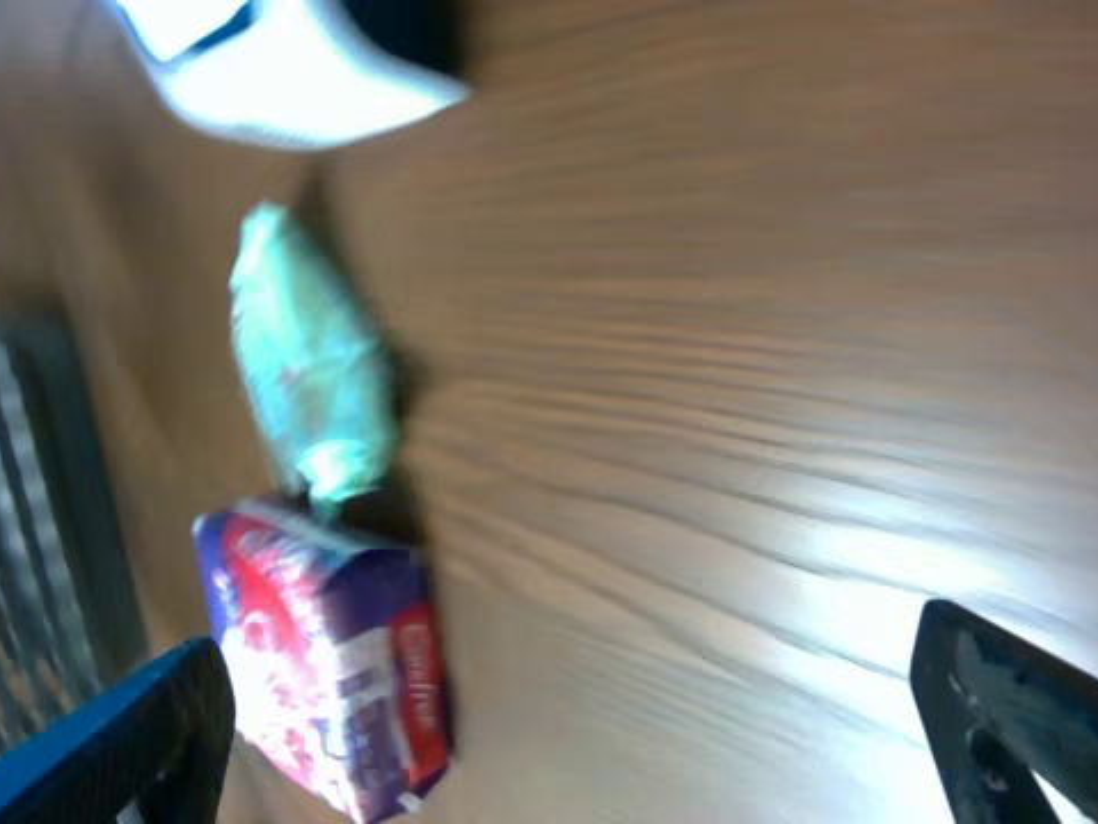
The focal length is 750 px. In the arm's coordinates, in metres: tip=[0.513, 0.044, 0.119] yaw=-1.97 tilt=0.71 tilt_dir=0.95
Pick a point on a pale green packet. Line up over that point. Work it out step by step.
Pale green packet: pixel (309, 346)
Spot straight below the gripper: (871, 443)
Gap right in the image ≈ -0.218 m
Gap up in the image ≈ -0.001 m
Image right, in the arm's axes = (cos(yaw), sin(yaw)) = (cos(-1.97), sin(-1.97)) = (-0.389, -0.921)
Image up, in the arm's axes = (-sin(yaw), cos(yaw)) = (0.921, -0.389)
Move = gap right × image right + gap up × image up = -0.218 × (-0.389, -0.921) + (-0.001) × (0.921, -0.389) = (0.084, 0.201) m
New position = tip + move = (0.513, 0.044) + (0.084, 0.201) = (0.597, 0.245) m
Distance to move = √(0.084² + 0.201²) = 0.218 m
Lined up before the move (within 0.02 m)? 0.218 ≥ 0.02, so no
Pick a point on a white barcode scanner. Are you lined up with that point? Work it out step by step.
White barcode scanner: pixel (284, 72)
Spot straight below the gripper: (871, 443)
Gap right in the image ≈ -0.162 m
Gap up in the image ≈ 0.094 m
Image right, in the arm's axes = (cos(yaw), sin(yaw)) = (cos(-1.97), sin(-1.97)) = (-0.389, -0.921)
Image up, in the arm's axes = (-sin(yaw), cos(yaw)) = (0.921, -0.389)
Move = gap right × image right + gap up × image up = -0.162 × (-0.389, -0.921) + 0.094 × (0.921, -0.389) = (0.150, 0.113) m
New position = tip + move = (0.513, 0.044) + (0.150, 0.113) = (0.663, 0.157) m
Distance to move = √(0.150² + 0.113²) = 0.188 m
Lined up (within 0.02 m)? 0.188 ≥ 0.02, so no
